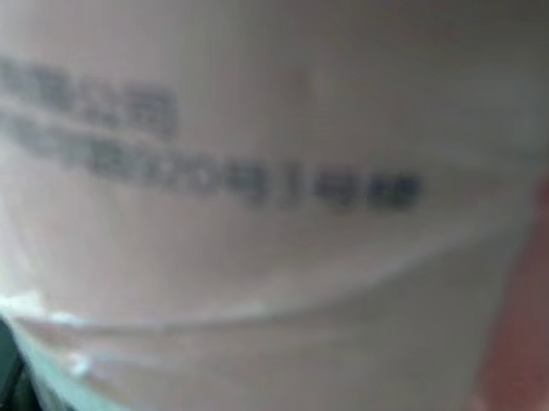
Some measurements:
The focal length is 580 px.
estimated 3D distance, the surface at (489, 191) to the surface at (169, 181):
2.8 cm
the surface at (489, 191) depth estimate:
5.0 cm
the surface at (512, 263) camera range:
5.3 cm
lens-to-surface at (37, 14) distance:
5.0 cm
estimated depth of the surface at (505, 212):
5.1 cm
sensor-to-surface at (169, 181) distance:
5.3 cm
